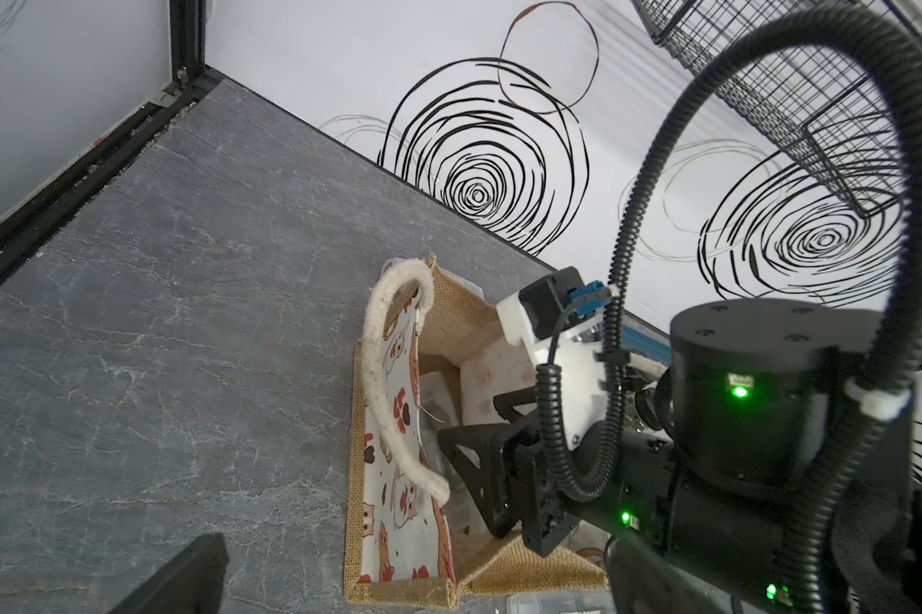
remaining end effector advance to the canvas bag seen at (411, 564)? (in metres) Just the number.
0.10
